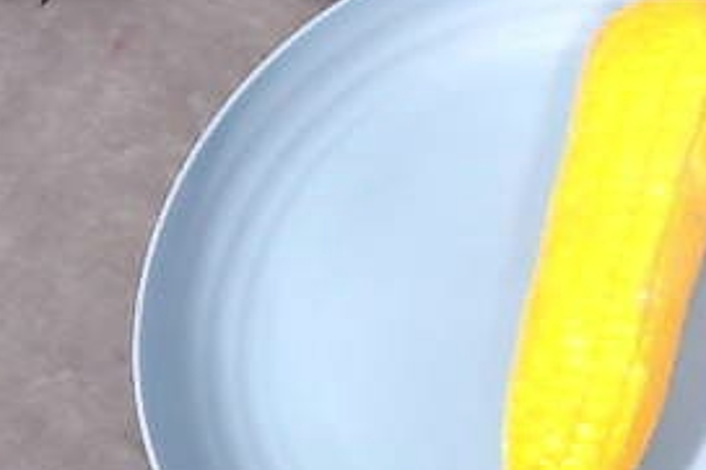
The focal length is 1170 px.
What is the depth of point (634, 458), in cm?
25.4
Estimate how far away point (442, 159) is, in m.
0.32
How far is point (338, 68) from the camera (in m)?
0.33
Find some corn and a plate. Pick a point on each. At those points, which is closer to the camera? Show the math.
Corn: at (634, 255), depth ≈ 25.4 cm
Plate: at (299, 315), depth ≈ 32.0 cm
Depths: 25.4 < 32.0
Closer to the camera: corn
